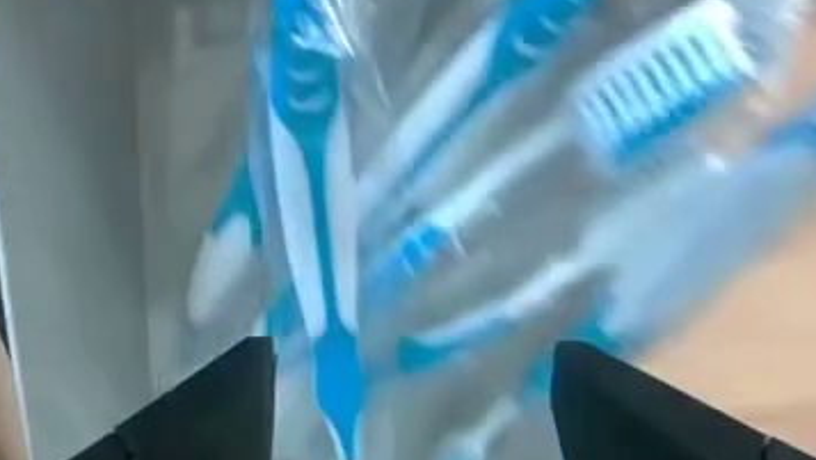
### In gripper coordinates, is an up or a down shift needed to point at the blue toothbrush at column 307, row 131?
Up

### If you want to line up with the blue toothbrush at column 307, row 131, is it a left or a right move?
Left

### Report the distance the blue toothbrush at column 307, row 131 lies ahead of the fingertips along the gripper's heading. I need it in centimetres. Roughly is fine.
Approx. 3 cm

